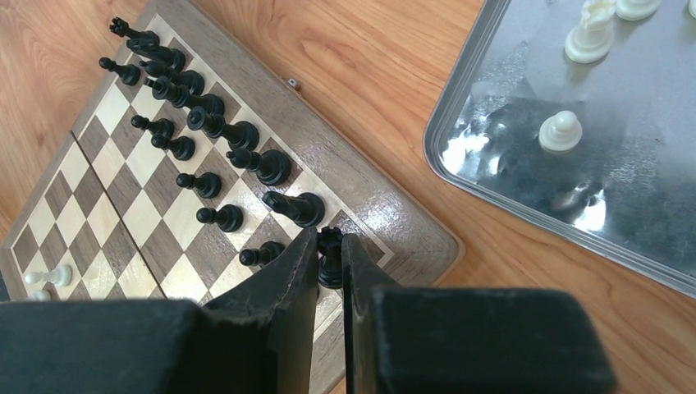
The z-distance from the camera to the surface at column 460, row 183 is 7in.
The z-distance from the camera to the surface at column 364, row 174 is 7in.
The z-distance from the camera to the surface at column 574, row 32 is 6in.
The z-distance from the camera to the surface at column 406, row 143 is 7in.
